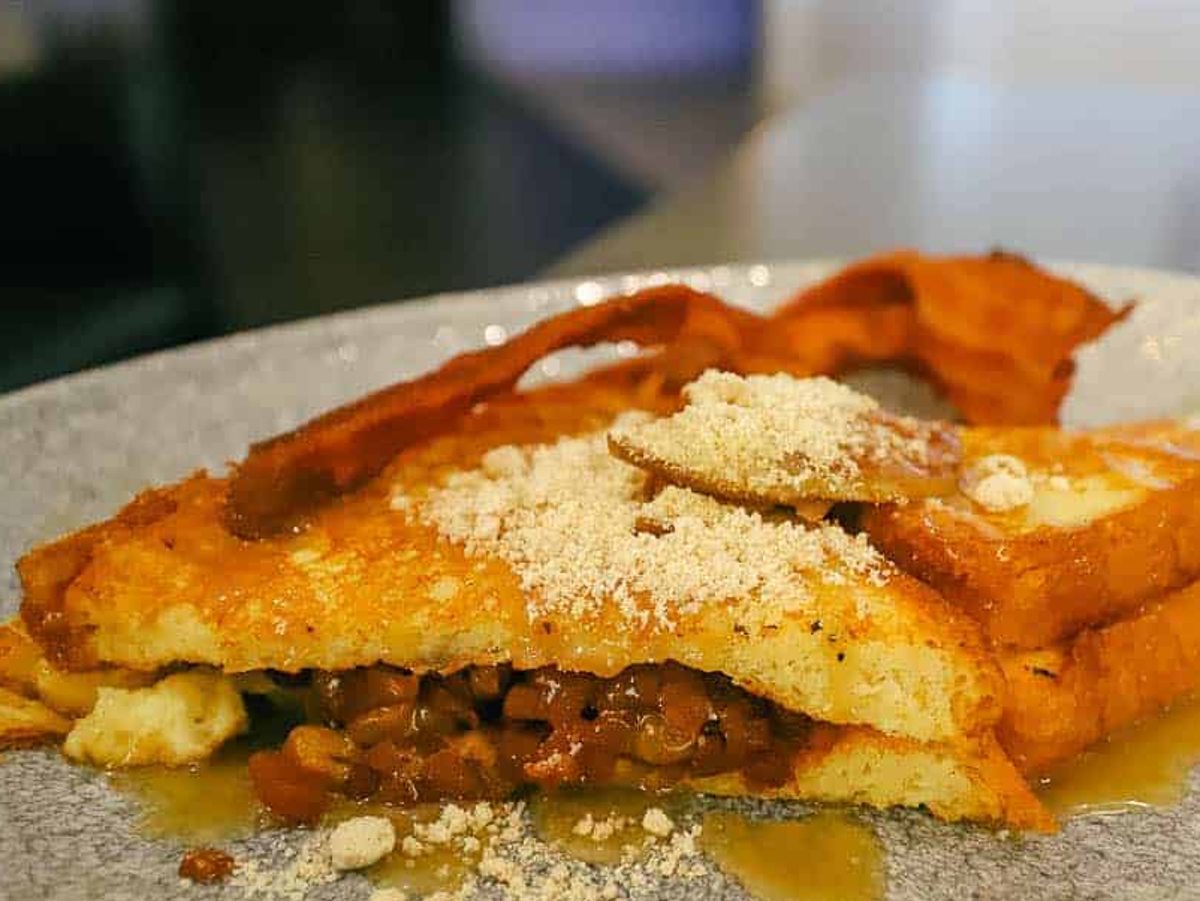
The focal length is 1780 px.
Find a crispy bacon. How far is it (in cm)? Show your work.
Pixel: (700, 331)
Endpoints: (247, 452), (1124, 309)
Size in pixels = √((1124 - 247)² + (452 - 309)²) = 889 px
Actual size ≈ 13.0 cm
Distance from the camera = focal length · actual size / size in pixels = 1780 · 13.0 / 889 = 26.0 cm
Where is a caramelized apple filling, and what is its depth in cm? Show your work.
Pixel: (518, 735)
Endpoints: (249, 762), (810, 723)
Size in pixels = √((810 - 249)² + (762 - 723)²) = 562 px
Actual size ≈ 6.6 cm
Distance from the camera = focal length · actual size / size in pixels = 1780 · 6.6 / 562 = 20.9 cm
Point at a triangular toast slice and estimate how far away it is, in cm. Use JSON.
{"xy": [515, 641], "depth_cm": 20.3}
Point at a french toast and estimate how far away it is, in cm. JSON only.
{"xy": [702, 566], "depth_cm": 20.3}
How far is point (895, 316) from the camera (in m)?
0.272
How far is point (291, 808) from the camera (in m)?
0.203
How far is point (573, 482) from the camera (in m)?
0.222
